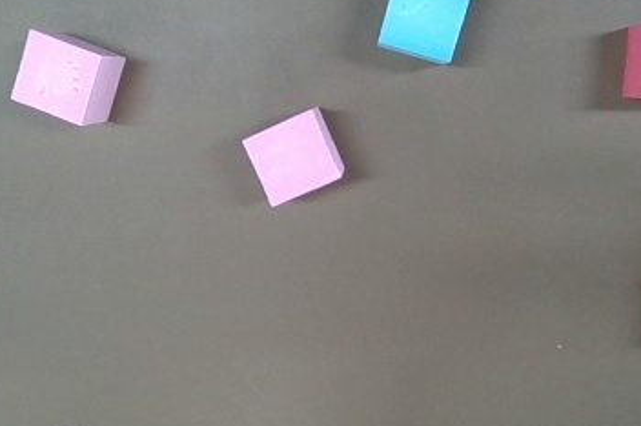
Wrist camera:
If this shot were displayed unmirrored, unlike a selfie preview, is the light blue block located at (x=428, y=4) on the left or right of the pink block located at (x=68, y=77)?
right
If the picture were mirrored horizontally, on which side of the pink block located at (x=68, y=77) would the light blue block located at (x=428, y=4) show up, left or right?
left
